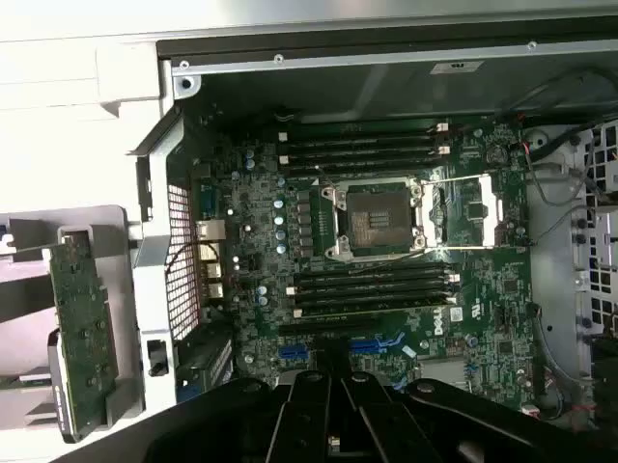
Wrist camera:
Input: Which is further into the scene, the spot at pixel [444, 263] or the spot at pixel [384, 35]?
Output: spot at pixel [444, 263]
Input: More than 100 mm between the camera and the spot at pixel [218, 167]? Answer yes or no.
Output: Yes
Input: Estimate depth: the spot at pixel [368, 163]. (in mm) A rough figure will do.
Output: 351
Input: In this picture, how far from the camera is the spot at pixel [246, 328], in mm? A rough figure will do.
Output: 353
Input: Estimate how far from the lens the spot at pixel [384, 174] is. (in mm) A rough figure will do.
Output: 352
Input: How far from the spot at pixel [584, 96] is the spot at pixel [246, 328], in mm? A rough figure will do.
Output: 352
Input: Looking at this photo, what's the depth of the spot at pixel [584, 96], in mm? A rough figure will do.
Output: 311
